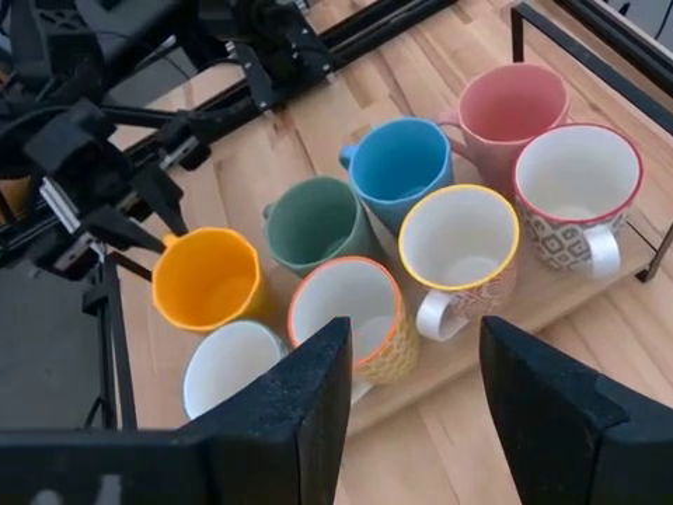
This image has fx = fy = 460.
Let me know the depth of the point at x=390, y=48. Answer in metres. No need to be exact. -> Estimated at 0.67m.
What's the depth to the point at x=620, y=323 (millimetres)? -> That's 382mm.
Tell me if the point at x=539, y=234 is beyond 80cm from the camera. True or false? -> False.
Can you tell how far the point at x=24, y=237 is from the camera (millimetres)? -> Roughly 802mm.
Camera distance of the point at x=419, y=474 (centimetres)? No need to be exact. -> Somewhere near 40cm.
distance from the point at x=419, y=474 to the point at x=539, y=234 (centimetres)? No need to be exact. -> Approximately 24cm.
